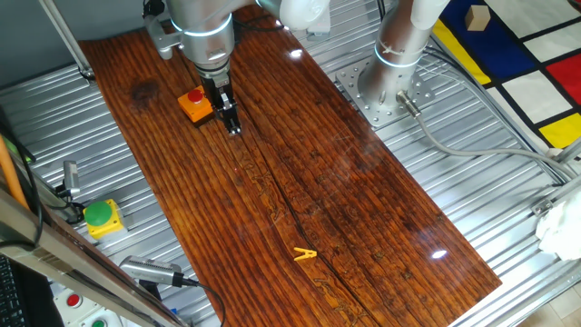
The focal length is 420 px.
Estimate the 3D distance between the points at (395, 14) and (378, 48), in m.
0.13
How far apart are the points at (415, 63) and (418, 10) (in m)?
0.20
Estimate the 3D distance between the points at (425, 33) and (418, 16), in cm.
7.3
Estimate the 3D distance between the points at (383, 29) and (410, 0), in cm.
14.1
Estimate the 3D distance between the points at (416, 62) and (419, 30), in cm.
12.3
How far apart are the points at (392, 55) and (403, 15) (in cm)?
12.3
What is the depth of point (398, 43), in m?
1.01
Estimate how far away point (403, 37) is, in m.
0.99
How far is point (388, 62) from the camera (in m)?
1.08
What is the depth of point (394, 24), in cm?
98.5
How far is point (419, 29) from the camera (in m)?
0.96
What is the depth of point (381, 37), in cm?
105.0
